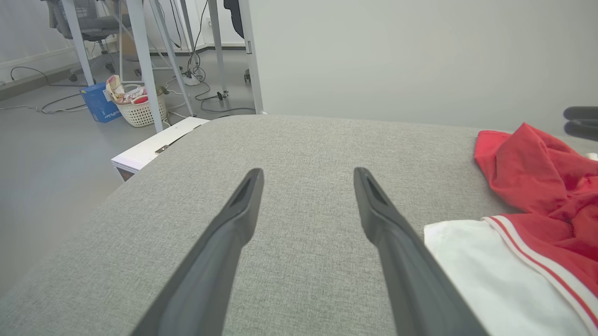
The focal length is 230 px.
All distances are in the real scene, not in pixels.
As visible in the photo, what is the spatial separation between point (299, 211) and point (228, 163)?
0.136 m

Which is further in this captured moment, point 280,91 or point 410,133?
point 280,91

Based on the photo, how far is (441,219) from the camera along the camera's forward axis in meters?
0.219

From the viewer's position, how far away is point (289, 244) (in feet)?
0.686

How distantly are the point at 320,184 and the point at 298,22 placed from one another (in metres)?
0.476

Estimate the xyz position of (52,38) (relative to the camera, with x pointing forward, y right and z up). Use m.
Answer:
(2.060, -2.388, 1.179)

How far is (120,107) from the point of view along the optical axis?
1213 mm

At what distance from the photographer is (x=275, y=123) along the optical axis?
0.420 meters

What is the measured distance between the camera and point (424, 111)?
0.599 metres

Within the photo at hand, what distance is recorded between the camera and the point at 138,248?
21.8 centimetres

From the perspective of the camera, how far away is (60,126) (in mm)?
1381

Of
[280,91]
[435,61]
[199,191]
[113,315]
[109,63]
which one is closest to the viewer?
[113,315]

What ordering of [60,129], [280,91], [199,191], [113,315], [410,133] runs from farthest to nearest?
[60,129] > [280,91] > [410,133] > [199,191] > [113,315]

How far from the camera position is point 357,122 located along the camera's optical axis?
0.416 meters

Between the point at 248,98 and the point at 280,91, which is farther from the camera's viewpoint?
the point at 248,98

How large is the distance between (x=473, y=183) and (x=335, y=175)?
0.518 ft

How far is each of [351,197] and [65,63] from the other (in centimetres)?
328.3

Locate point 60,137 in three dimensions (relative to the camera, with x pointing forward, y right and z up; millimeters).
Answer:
(1260, -1377, 131)

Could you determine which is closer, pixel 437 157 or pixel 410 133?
pixel 437 157

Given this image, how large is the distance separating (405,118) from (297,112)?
0.311 meters

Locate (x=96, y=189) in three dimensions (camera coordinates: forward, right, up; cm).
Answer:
(87.3, -80.0, -11.6)

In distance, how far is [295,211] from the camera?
0.785 feet

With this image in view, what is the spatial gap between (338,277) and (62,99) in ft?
8.472
